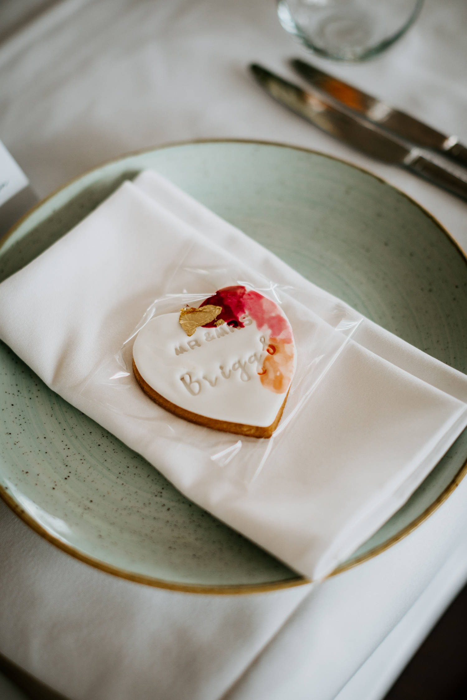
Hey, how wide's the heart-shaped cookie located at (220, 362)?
7.2 cm
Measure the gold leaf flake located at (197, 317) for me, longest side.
2.1 cm
